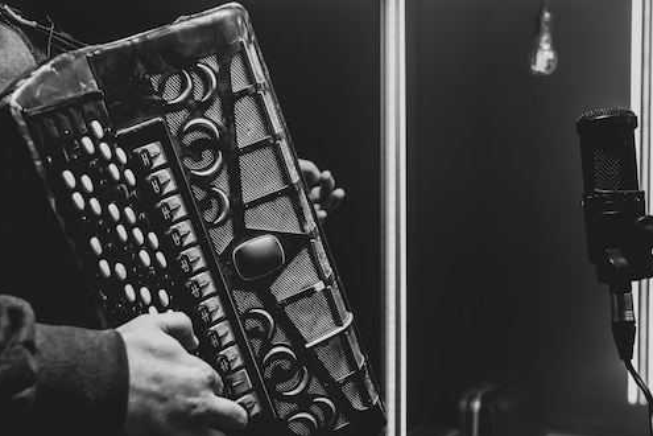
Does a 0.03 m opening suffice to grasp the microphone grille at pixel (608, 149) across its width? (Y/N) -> N.
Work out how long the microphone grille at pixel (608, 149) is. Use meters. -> 0.07
